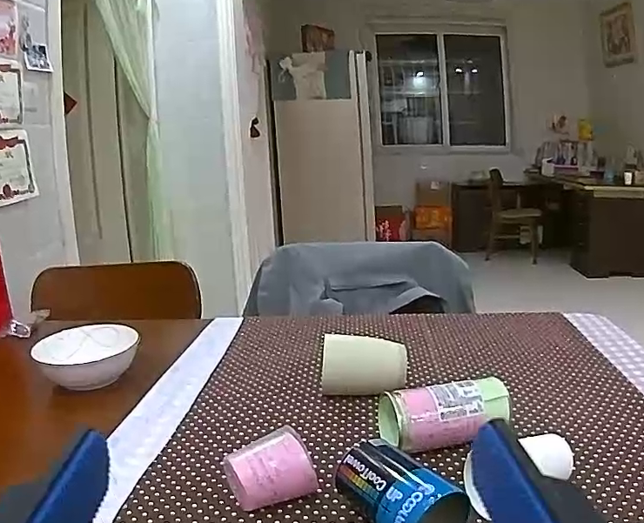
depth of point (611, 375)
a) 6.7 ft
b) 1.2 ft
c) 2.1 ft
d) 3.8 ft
c) 2.1 ft
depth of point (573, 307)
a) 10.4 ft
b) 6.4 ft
a) 10.4 ft
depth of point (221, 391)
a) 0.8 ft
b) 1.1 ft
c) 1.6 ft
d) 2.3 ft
d) 2.3 ft
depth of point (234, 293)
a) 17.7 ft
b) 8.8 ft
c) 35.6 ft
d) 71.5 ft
b) 8.8 ft
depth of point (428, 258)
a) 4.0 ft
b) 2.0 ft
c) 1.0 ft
a) 4.0 ft
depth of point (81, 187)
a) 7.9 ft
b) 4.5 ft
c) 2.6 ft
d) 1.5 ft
a) 7.9 ft
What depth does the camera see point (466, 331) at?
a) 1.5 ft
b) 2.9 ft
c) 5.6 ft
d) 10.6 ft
b) 2.9 ft
